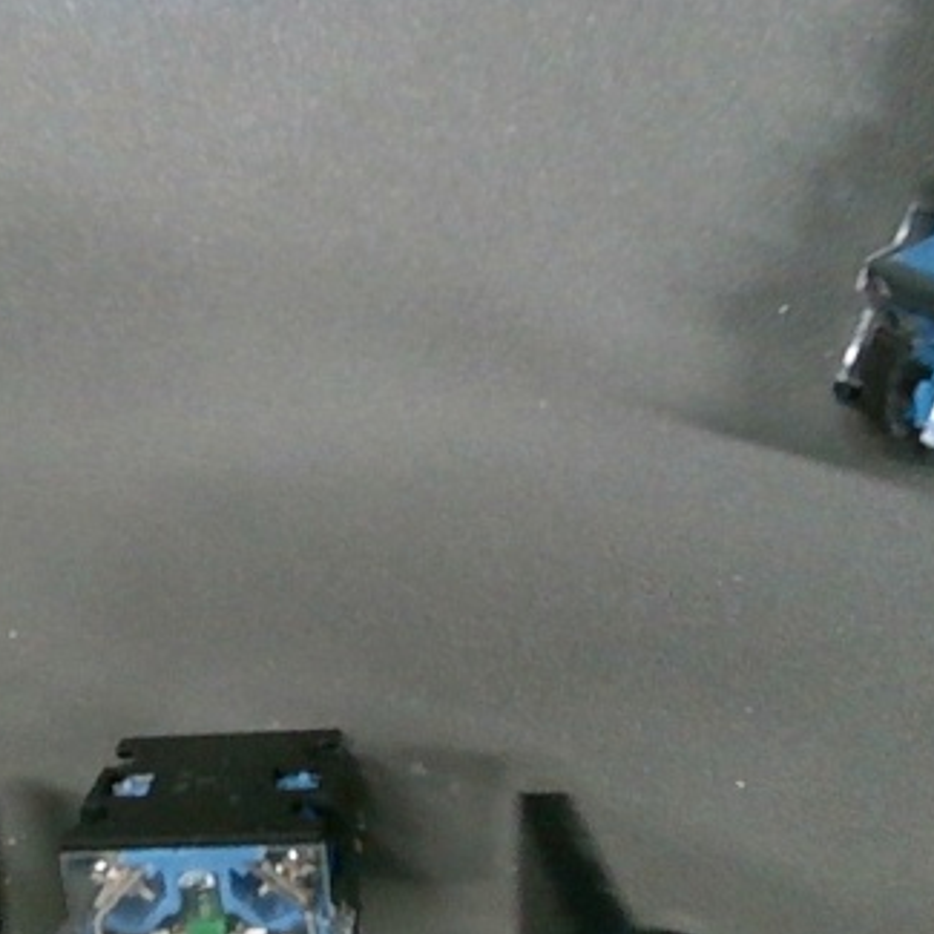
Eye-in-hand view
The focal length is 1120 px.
How far are the fingers' ends from the dark blue-black push-button at (211, 929)? Answer: 2.7 cm
